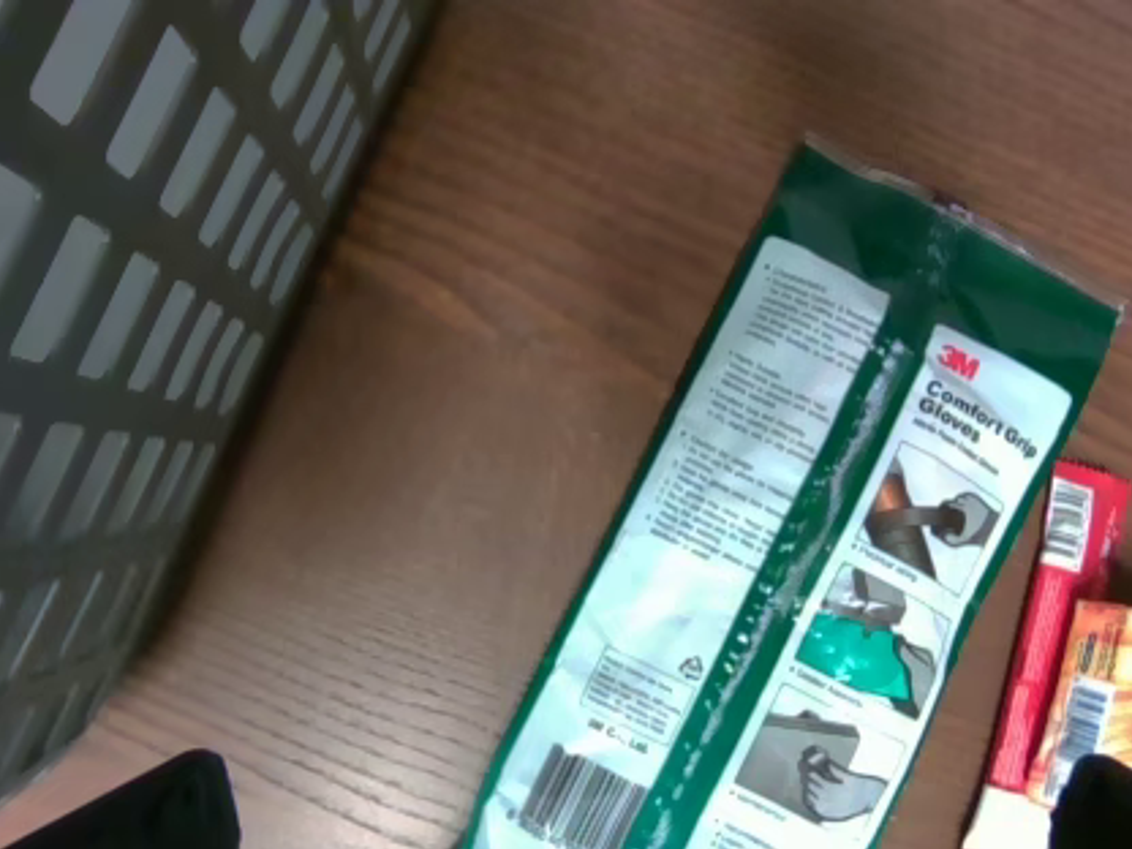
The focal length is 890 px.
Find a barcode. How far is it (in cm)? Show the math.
Position in the image: (586, 801)
Opposite edges: (533, 783), (626, 830)
Size in the image = √((626 - 533)² + (830 - 783)²) = 104 px
Physical size ≈ 3.5 cm
Depth = focal length · physical size / size in the image = 890 · 3.5 / 104 = 30.0 cm
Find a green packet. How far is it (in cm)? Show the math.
Position in the image: (719, 730)
Opposite edges: (616, 515), (946, 676)
Size in the image = √((946 - 616)² + (676 - 515)²) = 367 px
Physical size ≈ 13.1 cm
Depth = focal length · physical size / size in the image = 890 · 13.1 / 367 = 31.8 cm
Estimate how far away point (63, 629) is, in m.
0.212
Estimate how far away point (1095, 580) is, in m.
0.324
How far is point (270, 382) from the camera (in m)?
0.315
